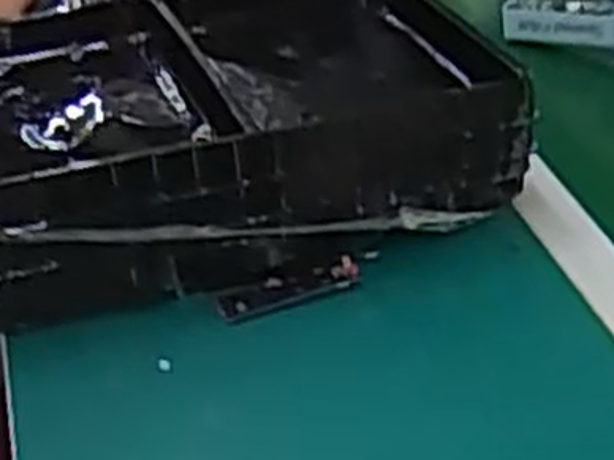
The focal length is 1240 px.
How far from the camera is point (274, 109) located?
922 mm

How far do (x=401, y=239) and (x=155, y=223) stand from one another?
162mm

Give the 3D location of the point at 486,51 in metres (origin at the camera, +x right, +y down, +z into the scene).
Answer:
(0.131, -0.130, 0.920)

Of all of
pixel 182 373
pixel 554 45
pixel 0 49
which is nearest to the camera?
pixel 182 373

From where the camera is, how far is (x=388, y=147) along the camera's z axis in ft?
2.577

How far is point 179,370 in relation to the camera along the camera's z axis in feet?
2.403

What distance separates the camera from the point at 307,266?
30.53 inches

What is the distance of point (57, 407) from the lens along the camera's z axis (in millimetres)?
755

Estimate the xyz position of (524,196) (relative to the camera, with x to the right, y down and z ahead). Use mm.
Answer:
(143, -22, 821)

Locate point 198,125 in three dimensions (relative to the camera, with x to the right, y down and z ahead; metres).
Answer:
(-0.073, -0.070, 0.836)

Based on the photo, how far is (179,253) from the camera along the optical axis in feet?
2.479

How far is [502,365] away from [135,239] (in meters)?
0.230

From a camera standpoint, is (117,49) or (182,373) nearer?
(182,373)

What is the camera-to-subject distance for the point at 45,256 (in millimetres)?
735

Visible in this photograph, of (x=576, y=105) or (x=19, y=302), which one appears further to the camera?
(x=576, y=105)

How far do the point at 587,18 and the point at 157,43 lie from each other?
0.347 metres

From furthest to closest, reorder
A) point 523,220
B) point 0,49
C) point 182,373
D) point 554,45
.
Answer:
point 554,45 > point 0,49 > point 523,220 > point 182,373

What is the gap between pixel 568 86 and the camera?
1.067 meters

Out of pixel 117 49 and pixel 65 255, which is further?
pixel 117 49

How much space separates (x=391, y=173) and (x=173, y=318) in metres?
0.165

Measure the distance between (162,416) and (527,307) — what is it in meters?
0.230

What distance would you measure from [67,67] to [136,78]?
0.191 ft

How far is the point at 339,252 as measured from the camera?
0.781 m
